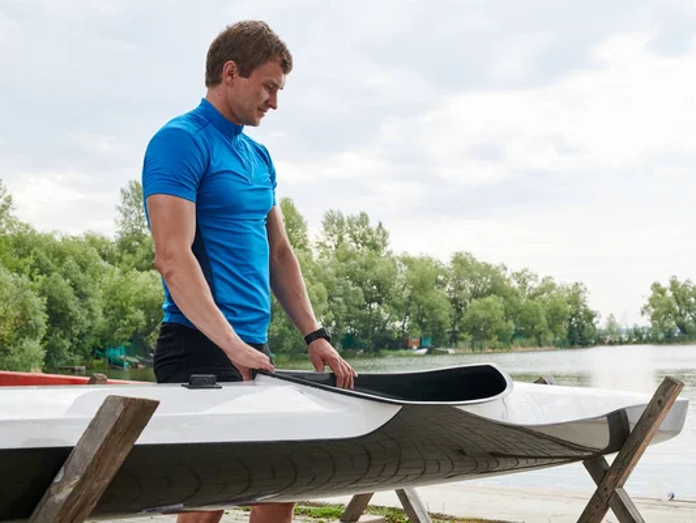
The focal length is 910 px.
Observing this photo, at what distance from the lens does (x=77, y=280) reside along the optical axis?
43.4 m

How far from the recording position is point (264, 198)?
2815 mm

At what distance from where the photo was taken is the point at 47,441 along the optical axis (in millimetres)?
2160

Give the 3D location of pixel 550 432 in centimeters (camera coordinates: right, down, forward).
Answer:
(72, 61, 327)

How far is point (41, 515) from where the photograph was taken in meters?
2.06

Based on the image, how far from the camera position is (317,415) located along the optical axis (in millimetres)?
2643

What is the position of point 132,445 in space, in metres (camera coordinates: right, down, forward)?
(-0.48, 0.41, 2.05)

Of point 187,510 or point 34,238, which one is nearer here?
point 187,510

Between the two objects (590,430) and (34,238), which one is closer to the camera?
(590,430)

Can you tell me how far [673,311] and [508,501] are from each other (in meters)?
63.7

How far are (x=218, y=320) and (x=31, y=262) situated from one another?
43.0 m

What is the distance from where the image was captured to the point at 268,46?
2644mm

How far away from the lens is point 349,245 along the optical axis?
5991 cm

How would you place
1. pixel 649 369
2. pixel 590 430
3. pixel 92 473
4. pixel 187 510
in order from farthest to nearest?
pixel 649 369
pixel 590 430
pixel 187 510
pixel 92 473

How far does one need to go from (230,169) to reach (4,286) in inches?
1493

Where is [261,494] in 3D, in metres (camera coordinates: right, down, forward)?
(-0.25, 0.68, 2.66)

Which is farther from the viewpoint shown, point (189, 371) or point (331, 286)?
point (331, 286)

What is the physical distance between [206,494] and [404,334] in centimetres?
5608

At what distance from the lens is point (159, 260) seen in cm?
253

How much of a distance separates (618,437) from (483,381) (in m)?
0.57

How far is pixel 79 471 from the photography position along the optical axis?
6.78 feet

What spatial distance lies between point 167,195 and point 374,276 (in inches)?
2070

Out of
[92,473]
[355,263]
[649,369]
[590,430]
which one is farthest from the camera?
[355,263]
